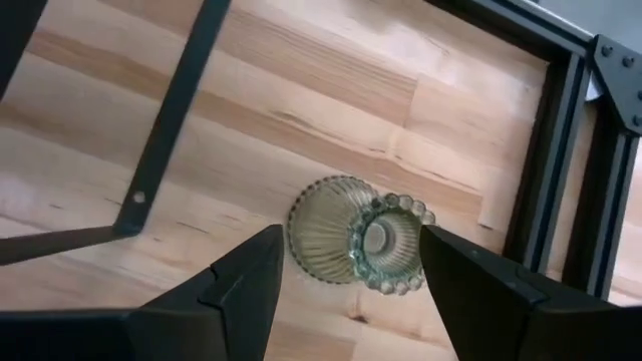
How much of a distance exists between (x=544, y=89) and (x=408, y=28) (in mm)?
118

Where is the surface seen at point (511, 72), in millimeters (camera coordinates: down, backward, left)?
(-84, -248, -141)

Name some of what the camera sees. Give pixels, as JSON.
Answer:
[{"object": "glass holder", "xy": [357, 244]}]

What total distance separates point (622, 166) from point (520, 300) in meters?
0.260

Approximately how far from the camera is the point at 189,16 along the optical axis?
0.665 ft

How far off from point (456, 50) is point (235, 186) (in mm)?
187

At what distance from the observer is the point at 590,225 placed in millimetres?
238

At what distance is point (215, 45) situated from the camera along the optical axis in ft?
0.671

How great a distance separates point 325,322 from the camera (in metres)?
0.206

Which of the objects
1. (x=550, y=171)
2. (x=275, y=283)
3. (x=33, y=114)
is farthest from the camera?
(x=550, y=171)

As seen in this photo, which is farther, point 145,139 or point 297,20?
point 297,20

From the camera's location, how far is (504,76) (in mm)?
247

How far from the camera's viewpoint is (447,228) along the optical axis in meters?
0.228

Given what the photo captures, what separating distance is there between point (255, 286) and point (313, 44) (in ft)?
0.607

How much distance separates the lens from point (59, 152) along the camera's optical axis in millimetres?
182

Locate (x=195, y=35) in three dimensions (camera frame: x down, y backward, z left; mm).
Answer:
(-92, -202, 83)

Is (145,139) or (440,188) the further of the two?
(440,188)

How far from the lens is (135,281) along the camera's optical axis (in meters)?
0.185
